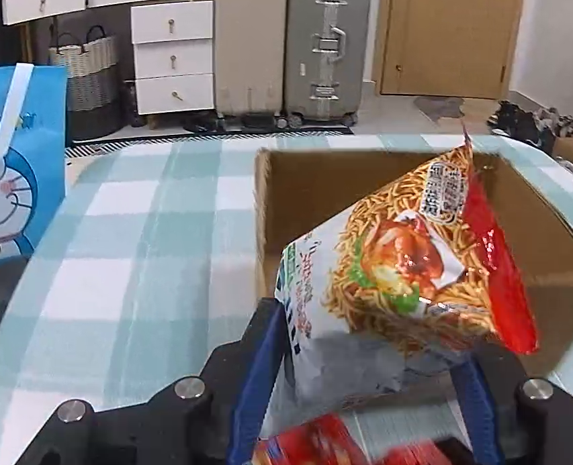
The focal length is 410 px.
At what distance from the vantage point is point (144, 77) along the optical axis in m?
2.120

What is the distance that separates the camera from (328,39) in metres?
2.243

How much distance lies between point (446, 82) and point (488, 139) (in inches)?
87.60

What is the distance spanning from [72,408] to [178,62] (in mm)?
2328

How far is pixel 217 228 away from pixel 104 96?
2056 mm

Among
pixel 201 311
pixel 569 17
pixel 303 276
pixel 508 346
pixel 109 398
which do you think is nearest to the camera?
pixel 508 346

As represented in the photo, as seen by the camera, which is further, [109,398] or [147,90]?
[147,90]

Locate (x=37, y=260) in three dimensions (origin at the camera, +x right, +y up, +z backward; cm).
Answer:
(-32.3, -4.0, -46.2)

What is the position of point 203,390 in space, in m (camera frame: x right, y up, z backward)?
(-0.018, -0.033, -0.081)

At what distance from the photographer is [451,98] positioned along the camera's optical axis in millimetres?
2716

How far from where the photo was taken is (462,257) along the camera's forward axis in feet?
0.311

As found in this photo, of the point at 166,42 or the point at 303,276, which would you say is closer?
the point at 303,276

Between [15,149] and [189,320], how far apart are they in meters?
0.448

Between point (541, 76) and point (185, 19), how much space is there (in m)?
2.340

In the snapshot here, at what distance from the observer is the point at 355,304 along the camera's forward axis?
9.8 centimetres

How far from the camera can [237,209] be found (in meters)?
0.556

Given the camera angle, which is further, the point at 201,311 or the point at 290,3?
the point at 290,3

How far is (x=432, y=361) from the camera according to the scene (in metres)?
0.097

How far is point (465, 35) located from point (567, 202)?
2.452 metres

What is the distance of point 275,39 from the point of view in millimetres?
2208

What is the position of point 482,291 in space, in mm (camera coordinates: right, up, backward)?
(46, -15, -91)

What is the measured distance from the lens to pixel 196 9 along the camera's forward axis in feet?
6.422

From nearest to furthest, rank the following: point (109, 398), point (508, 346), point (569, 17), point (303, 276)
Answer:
point (508, 346) → point (303, 276) → point (109, 398) → point (569, 17)
